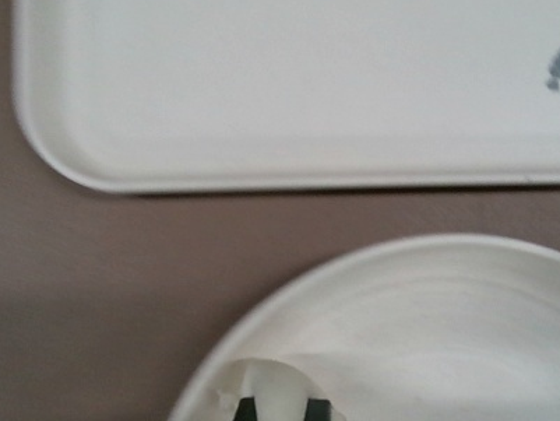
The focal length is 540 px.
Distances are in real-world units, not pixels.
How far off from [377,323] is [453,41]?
0.353 feet

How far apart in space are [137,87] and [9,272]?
0.079 m

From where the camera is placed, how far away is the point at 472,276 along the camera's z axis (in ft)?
0.601

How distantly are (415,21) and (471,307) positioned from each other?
0.349 ft

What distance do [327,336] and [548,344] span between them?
0.079 meters

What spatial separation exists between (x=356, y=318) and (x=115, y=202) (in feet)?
0.312

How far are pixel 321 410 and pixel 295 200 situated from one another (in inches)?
3.04

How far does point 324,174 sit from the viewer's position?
0.195 m

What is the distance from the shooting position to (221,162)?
19.5 centimetres

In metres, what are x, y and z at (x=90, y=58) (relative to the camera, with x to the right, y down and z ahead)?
(-0.067, -0.054, 0.200)

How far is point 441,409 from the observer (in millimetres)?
185

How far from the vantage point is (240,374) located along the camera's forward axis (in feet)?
0.554

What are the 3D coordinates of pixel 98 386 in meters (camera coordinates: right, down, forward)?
(-0.064, 0.062, 0.191)

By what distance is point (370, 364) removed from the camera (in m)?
0.187

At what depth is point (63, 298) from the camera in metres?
0.194

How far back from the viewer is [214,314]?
0.634 feet

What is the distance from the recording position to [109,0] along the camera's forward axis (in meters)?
0.203

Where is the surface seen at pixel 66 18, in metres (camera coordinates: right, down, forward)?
(-0.076, -0.068, 0.202)
